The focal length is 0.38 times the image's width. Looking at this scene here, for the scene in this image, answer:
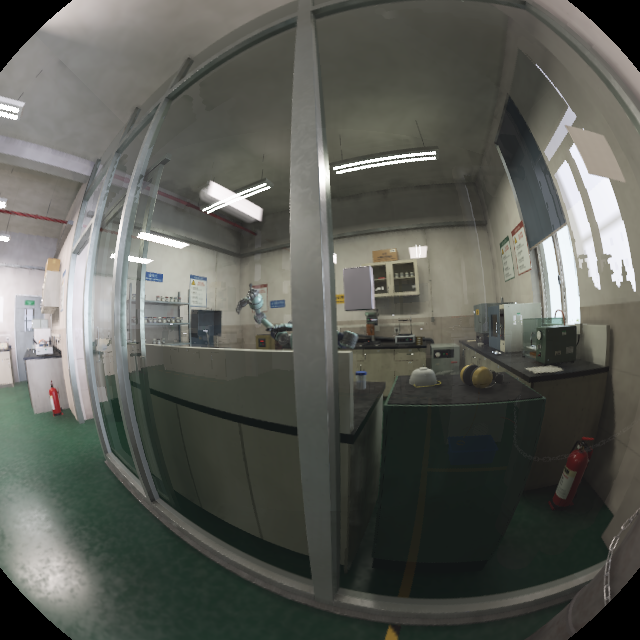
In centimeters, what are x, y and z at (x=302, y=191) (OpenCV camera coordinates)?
(-4.2, -30.8, 52.8)

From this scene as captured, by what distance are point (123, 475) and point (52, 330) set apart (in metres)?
4.698

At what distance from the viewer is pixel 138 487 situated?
1.054m

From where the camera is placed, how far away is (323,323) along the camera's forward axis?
507 mm

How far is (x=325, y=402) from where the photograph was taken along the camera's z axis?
50.5 centimetres

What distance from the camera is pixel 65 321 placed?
1880 millimetres

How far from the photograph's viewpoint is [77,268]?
1.994 m

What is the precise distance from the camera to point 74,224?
1.973 meters

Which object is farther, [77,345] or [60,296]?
[60,296]

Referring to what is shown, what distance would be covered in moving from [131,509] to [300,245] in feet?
6.099

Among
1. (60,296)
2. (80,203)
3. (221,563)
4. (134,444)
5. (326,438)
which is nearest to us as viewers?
(326,438)

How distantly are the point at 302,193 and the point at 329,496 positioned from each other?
747 millimetres

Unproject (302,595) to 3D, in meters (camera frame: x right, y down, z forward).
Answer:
(-0.073, 1.147, 0.540)

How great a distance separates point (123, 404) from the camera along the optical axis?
38.33 inches

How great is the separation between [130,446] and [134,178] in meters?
1.588

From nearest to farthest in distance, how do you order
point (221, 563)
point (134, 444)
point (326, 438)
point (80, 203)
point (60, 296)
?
point (326, 438)
point (221, 563)
point (134, 444)
point (80, 203)
point (60, 296)

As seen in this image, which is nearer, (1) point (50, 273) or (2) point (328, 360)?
(2) point (328, 360)

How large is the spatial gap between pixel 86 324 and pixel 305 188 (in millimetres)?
2081

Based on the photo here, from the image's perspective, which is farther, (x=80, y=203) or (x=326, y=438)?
(x=80, y=203)

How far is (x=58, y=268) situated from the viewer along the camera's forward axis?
91.72 inches

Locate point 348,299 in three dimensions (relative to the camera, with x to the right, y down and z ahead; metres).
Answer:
(0.058, -0.042, 0.496)

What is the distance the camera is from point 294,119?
54.3 centimetres

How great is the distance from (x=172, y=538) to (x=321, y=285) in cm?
154.6
